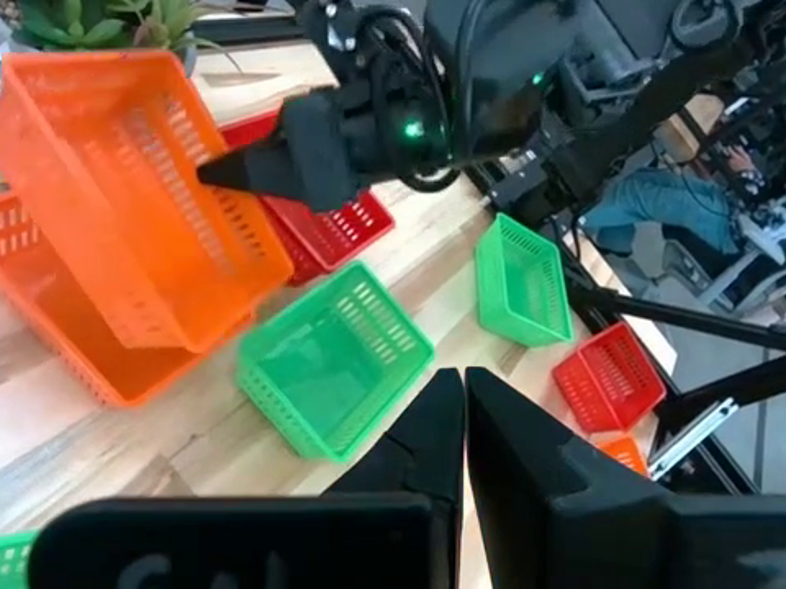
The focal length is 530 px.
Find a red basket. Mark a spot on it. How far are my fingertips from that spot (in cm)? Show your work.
Where the fingertips would meet: pixel (462, 392), depth ≈ 11.0 cm
Red basket: pixel (627, 377), depth ≈ 74.4 cm
Forward = object depth - fingertip depth = 74.4 - 11.0 = 63.4 cm
Right of the fingertips ≈ 29.2 cm
Down from the fingertips ≈ 8.9 cm
Total distance = sqrt(forward^2 + right^2 + down^2) = sqrt(63.4^2 + 29.2^2 + 8.9^2) = 70.4 cm
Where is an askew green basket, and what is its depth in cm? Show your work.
Position in the image: (518, 264)
Edges: (508, 218), (530, 345)
Apparent size = sqrt((530 - 508)^2 + (345 - 218)^2) = 129 px
Real size ≈ 16.8 cm
Distance = focal length * real size / apparent size = 530 * 16.8 / 129 = 69.0 cm
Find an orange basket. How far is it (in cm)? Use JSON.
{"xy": [100, 133], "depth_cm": 31.0}
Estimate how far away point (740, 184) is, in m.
1.970
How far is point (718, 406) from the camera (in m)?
0.728
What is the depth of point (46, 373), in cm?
33.9
